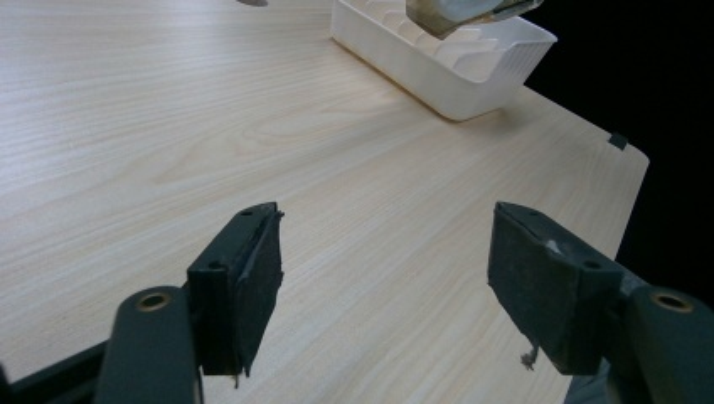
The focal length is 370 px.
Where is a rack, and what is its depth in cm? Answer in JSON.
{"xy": [455, 76], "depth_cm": 34.7}
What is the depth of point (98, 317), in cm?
15.7
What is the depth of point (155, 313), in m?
0.06
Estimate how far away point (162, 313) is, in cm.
6.3
